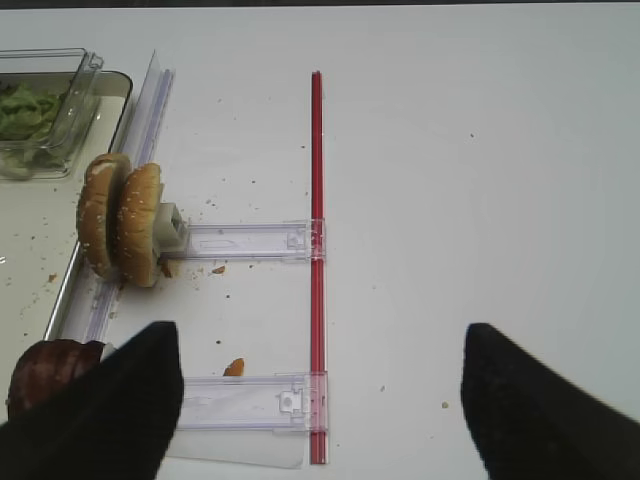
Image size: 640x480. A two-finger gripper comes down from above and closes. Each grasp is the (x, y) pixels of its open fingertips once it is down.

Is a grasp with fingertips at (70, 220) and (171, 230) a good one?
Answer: Yes

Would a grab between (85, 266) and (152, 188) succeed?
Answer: No

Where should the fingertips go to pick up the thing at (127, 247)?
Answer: [[65, 237], [175, 175]]

